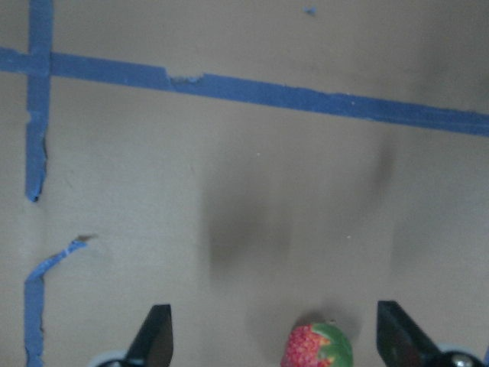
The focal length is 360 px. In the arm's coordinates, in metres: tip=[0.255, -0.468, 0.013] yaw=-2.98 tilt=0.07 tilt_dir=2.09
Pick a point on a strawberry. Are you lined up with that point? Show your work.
Strawberry: pixel (315, 344)
Going straight down, the gripper lands at: (269, 293)
Error right in the image: about 0.019 m
Error up in the image: about -0.015 m
Image right, in the arm's axes = (cos(yaw), sin(yaw)) = (cos(-2.98), sin(-2.98)) = (-0.987, -0.161)
Image up, in the arm's axes = (-sin(yaw), cos(yaw)) = (0.161, -0.987)
Move = error right * image right + error up * image up = 0.019 * (-0.987, -0.161) + (-0.015) * (0.161, -0.987) = (-0.021, 0.012) m
Goal = tip + move = (0.255, -0.468) + (-0.021, 0.012) = (0.234, -0.456) m
Distance to move = sqrt((-0.021)^2 + 0.012^2) = 0.024 m
Lined up (within 0.02 m)? 0.024 >= 0.02, so no
